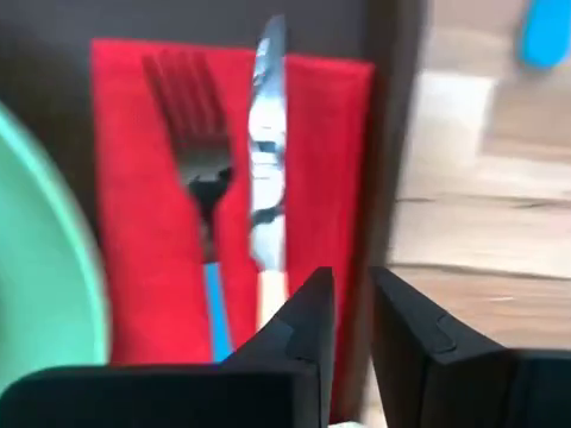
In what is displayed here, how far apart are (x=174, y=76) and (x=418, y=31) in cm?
10.1

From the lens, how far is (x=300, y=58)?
0.158 meters

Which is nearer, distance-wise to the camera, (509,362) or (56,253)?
(509,362)

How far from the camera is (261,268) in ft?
0.619

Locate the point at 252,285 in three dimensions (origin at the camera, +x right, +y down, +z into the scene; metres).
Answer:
(-0.016, 0.036, 0.193)

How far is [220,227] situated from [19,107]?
0.107m

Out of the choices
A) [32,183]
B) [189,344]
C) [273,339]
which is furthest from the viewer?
[189,344]

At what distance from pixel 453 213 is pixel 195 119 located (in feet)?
0.409

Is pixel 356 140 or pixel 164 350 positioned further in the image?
pixel 164 350

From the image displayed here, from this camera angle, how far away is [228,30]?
159mm

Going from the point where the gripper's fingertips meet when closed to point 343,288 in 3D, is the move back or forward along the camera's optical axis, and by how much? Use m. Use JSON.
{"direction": "forward", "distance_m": 0.077}

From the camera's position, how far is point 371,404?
7.73 inches

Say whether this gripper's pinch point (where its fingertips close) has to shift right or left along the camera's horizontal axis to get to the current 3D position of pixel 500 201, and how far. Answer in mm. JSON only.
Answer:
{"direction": "right", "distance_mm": 80}

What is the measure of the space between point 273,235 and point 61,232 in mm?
102

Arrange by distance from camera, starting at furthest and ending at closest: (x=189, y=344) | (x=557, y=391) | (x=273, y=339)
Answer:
1. (x=189, y=344)
2. (x=273, y=339)
3. (x=557, y=391)

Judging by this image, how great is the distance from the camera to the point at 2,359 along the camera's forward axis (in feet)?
0.710

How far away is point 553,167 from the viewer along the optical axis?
0.160m

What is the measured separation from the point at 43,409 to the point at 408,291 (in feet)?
0.222

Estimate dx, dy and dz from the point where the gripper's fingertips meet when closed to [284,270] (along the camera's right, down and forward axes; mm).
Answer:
(-18, 9, 80)

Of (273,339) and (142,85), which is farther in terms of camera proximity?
(142,85)

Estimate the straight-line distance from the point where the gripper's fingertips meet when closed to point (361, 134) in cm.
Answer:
7.9

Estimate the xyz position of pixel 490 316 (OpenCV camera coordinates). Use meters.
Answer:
(0.102, 0.051, 0.184)

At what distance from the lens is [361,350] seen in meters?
0.183

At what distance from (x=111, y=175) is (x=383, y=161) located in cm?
12.7

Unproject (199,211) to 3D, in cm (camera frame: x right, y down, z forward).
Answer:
(-4.1, -0.1, 18.7)

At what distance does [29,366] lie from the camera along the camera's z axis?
0.698 feet

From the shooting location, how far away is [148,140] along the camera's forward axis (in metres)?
0.181
